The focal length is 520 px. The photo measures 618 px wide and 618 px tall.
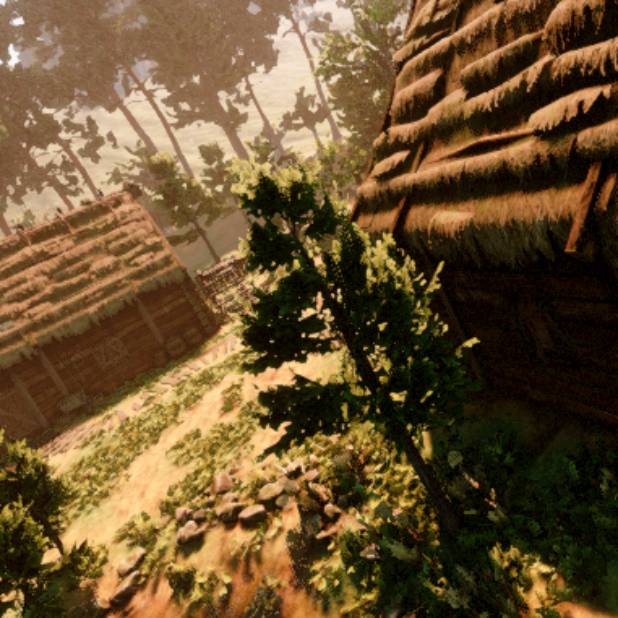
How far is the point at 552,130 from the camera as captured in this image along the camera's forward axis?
5.61 m

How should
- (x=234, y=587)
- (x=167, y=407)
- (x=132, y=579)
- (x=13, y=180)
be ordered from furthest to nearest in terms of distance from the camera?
(x=13, y=180) > (x=167, y=407) > (x=132, y=579) > (x=234, y=587)

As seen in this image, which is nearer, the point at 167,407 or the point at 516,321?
the point at 516,321

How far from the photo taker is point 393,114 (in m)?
9.90

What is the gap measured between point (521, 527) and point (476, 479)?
0.85m

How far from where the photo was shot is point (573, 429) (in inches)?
301

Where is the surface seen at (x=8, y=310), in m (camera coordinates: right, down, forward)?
(-11.95, -0.21, 23.68)

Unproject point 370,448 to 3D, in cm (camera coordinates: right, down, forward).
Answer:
(136, 279, 1112)

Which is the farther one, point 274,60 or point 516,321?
point 274,60

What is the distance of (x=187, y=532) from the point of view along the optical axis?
12243 mm

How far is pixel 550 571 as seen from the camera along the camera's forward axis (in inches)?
260

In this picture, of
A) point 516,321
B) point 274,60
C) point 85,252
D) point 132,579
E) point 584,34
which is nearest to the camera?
point 584,34

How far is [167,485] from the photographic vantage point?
14.6 meters

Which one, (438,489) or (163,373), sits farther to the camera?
(163,373)

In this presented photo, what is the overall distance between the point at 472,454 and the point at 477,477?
1.05m

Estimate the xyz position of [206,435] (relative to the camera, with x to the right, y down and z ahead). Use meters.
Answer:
(-2.67, 3.38, 15.79)

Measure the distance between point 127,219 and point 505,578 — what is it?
76.2 ft

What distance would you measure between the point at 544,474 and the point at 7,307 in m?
22.6

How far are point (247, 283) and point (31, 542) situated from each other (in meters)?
21.0

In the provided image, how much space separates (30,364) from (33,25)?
52967 mm

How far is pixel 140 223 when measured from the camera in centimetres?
2576

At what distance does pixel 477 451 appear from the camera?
8755mm

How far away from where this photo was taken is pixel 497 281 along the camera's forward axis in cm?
756
